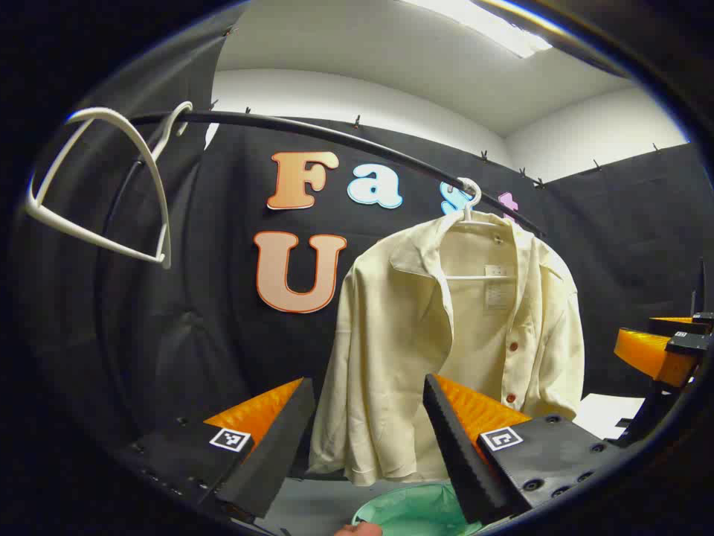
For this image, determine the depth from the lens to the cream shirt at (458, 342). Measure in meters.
Somewhere near 0.32 m.
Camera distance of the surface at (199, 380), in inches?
Around 25 in.
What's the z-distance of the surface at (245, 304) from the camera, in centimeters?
It's roughly 81 cm from the lens.
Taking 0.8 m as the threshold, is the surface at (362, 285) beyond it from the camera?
no
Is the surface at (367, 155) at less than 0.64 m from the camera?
no
